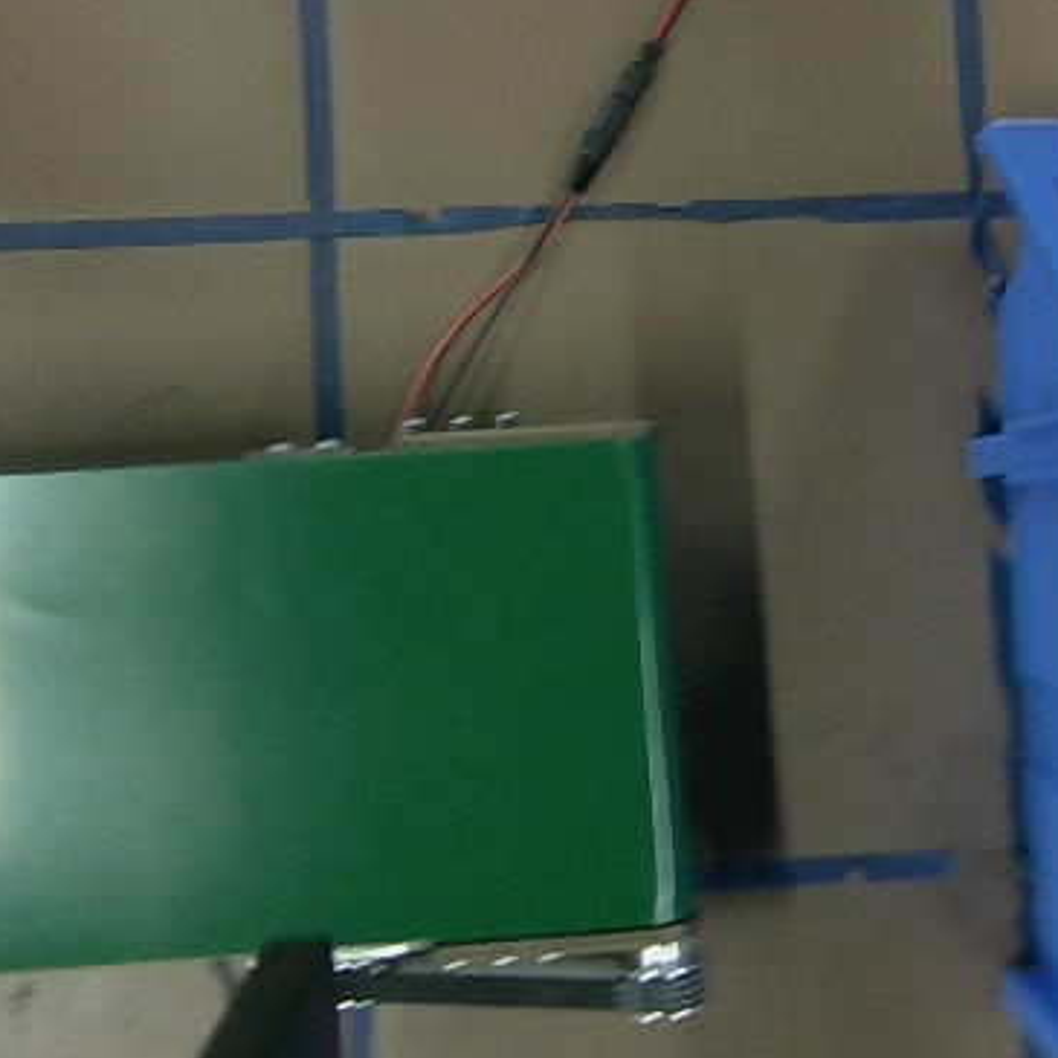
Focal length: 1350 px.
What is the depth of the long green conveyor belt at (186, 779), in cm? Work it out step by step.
Actual span ≈ 14.6 cm
Opposite edges: (162, 467), (200, 955)
Apparent span = √((200 - 162)² + (955 - 467)²) = 489 px
Depth = focal length · actual span / apparent span = 1350 · 14.6 / 489 = 40.3 cm
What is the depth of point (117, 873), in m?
0.402
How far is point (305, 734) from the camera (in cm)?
40.6
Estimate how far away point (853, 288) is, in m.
0.487
